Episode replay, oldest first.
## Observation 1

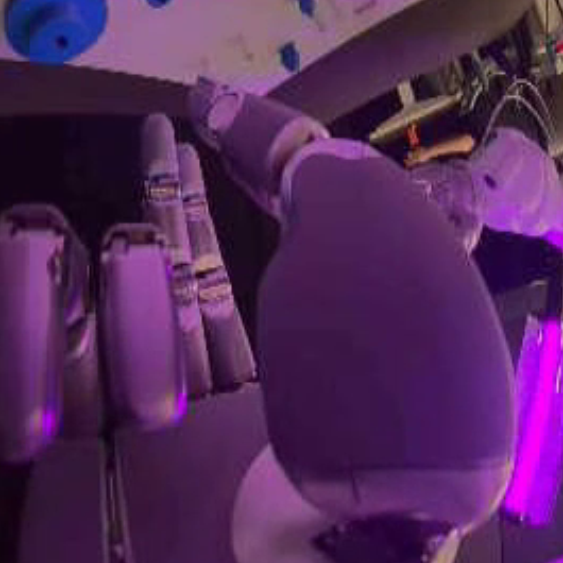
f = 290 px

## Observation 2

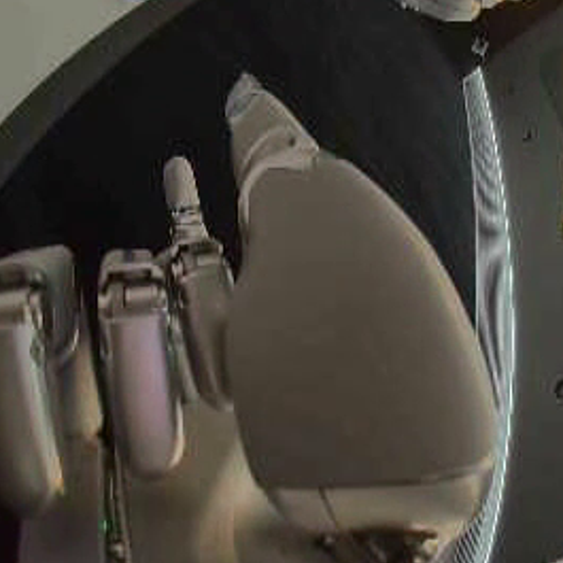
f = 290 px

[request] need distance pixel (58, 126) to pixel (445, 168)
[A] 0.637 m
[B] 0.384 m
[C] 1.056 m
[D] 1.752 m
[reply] [D]
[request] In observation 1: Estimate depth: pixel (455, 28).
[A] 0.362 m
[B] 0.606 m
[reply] [A]
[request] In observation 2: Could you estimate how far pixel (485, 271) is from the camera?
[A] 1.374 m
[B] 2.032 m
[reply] [A]
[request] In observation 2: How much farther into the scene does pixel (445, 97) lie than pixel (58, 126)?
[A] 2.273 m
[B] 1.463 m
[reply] [B]
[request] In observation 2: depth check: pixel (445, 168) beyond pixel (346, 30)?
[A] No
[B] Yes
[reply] [B]
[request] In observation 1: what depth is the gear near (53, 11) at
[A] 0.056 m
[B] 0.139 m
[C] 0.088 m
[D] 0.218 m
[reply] [C]
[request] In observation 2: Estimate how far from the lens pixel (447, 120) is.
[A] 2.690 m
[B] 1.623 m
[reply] [B]
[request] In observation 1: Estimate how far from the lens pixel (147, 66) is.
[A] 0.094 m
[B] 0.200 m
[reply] [B]
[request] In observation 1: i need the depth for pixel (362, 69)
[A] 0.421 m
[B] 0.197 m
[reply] [A]
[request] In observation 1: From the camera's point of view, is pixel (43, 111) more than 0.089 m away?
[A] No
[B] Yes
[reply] [B]
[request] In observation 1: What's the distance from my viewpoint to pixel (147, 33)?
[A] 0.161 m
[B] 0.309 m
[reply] [A]
